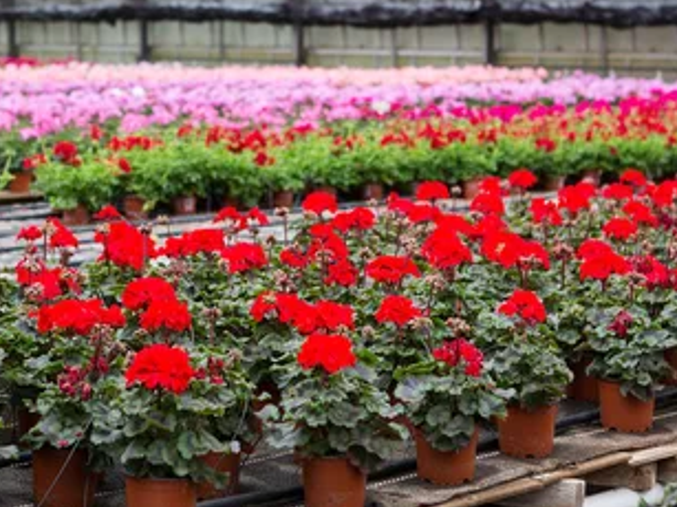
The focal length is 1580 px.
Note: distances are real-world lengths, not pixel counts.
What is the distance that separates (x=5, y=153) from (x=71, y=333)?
6.89 meters

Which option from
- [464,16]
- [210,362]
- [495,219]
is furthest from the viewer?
[464,16]

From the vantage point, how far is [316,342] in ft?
12.4

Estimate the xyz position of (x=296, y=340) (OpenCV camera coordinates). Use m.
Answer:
(-0.12, 0.24, 4.44)

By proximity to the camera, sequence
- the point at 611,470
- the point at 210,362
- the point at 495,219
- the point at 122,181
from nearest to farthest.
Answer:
the point at 210,362
the point at 611,470
the point at 495,219
the point at 122,181

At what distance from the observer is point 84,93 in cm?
1437

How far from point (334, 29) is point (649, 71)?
595 cm

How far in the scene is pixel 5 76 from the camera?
674 inches

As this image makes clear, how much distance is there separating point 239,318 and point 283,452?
0.42 metres

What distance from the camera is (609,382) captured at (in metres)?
4.92

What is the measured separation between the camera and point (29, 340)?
168 inches

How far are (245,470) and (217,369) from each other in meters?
0.69

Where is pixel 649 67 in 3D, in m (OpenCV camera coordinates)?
(4.26, -2.56, 21.91)

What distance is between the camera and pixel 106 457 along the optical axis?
3926mm

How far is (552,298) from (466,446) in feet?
3.79

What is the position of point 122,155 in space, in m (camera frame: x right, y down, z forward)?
(-1.33, -0.60, 9.66)

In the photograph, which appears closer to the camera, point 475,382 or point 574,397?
point 475,382

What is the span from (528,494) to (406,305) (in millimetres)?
626

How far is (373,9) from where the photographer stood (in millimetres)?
23619

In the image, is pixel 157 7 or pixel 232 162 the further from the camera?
pixel 157 7

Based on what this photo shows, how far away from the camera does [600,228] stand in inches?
273

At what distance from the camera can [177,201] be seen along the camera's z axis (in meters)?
9.86

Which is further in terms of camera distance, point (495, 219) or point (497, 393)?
point (495, 219)
